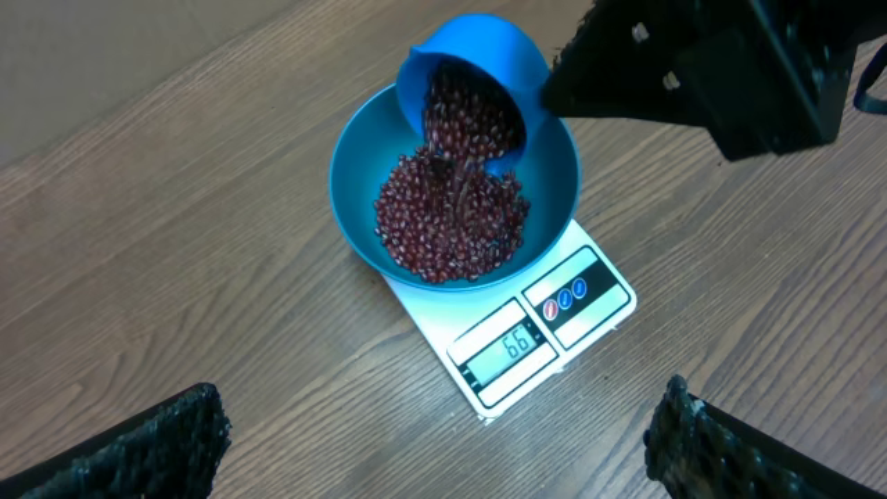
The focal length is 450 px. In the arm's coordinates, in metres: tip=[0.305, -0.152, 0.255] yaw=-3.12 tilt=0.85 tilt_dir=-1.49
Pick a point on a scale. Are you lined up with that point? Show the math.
Scale: at (548, 333)
Where the gripper would land, going straight down: (465, 428)
Offset right in the picture ≈ 0.063 m
Offset up in the picture ≈ 0.068 m
Picture right, in the arm's axes = (cos(yaw), sin(yaw)) = (cos(-3.12), sin(-3.12)) = (-1.000, -0.022)
Picture up, in the arm's axes = (-sin(yaw), cos(yaw)) = (0.022, -1.000)
Move = offset right × picture right + offset up × picture up = 0.063 × (-1.000, -0.022) + 0.068 × (0.022, -1.000) = (-0.062, -0.069) m
Target = tip + move = (0.305, -0.152) + (-0.062, -0.069) = (0.243, -0.221) m
Length of the move = √((-0.062)² + (-0.069)²) = 0.093 m
Lined up (within 0.02 m)? 0.093 ≥ 0.02, so no
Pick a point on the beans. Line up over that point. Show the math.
Beans: at (451, 223)
Where the gripper would land, going straight down: (465, 428)
Offset right in the picture ≈ -0.008 m
Offset up in the picture ≈ 0.140 m
Picture right, in the arm's axes = (cos(yaw), sin(yaw)) = (cos(-3.12), sin(-3.12)) = (-1.000, -0.022)
Picture up, in the arm's axes = (-sin(yaw), cos(yaw)) = (0.022, -1.000)
Move = offset right × picture right + offset up × picture up = -0.008 × (-1.000, -0.022) + 0.140 × (0.022, -1.000) = (0.011, -0.140) m
Target = tip + move = (0.305, -0.152) + (0.011, -0.140) = (0.316, -0.292) m
Length of the move = √(0.011² + (-0.140)²) = 0.140 m
Lined up before the move (within 0.02 m)? 0.140 ≥ 0.02, so no
